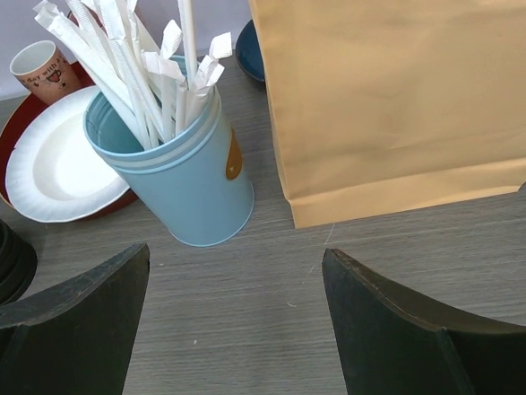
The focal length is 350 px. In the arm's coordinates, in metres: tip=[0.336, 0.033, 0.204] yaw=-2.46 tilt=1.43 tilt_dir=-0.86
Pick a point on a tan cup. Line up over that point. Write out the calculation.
Tan cup: at (40, 67)
Where the gripper would land: (289, 346)
Error right in the picture ≈ -0.279 m
Error up in the picture ≈ 0.326 m
Picture right, in the arm's axes = (cos(yaw), sin(yaw)) = (cos(-2.46), sin(-2.46)) = (-0.777, -0.630)
Picture up, in the arm's axes = (-sin(yaw), cos(yaw)) = (0.630, -0.777)
Move = error right · picture right + error up · picture up = -0.279 · (-0.777, -0.630) + 0.326 · (0.630, -0.777) = (0.422, -0.078) m
Goal = tip + move = (0.336, 0.033) + (0.422, -0.078) = (0.758, -0.045) m
Length of the move = √(0.422² + (-0.078)²) = 0.429 m
Lined up before the move (within 0.02 m)? 0.429 ≥ 0.02, so no
